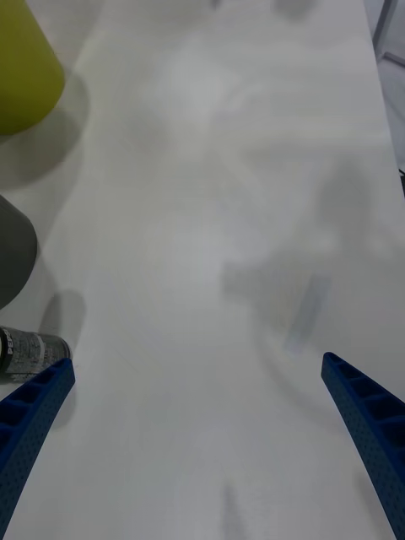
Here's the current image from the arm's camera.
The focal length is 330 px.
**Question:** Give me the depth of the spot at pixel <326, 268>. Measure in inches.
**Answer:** 13.2 inches

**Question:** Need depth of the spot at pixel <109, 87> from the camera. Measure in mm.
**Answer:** 471 millimeters

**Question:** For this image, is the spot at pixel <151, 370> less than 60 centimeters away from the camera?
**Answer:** Yes

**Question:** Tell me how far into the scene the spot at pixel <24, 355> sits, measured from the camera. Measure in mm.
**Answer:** 294 millimeters

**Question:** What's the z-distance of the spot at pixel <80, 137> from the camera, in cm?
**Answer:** 45.4 centimeters

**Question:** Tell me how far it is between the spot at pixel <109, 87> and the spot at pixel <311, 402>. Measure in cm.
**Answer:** 48.0 centimeters

